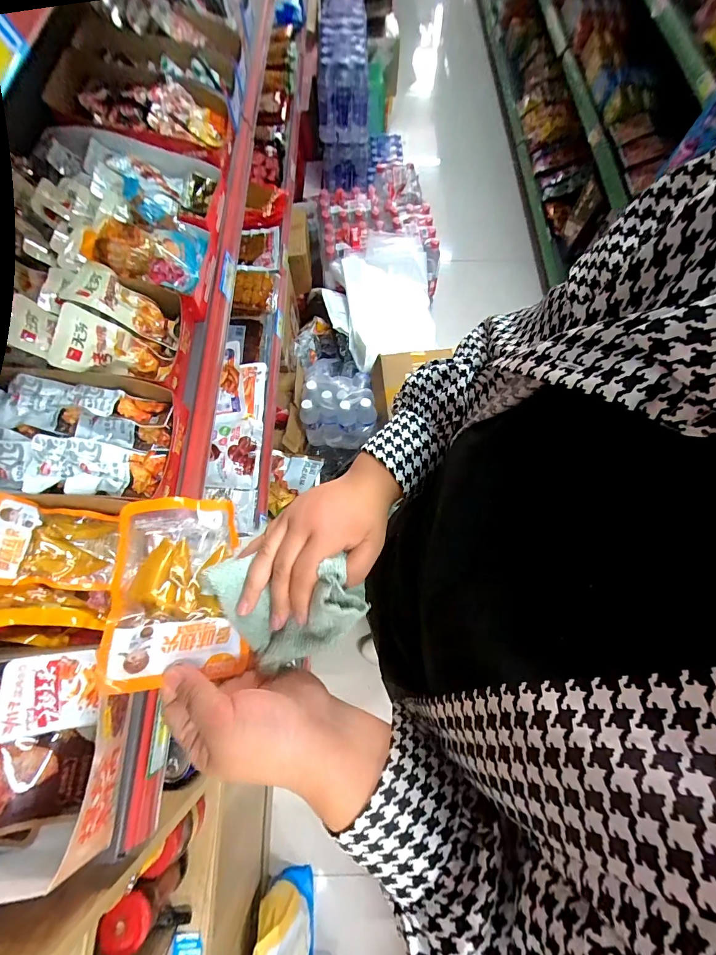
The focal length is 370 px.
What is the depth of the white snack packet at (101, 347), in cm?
47.6
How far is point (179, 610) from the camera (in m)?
0.30
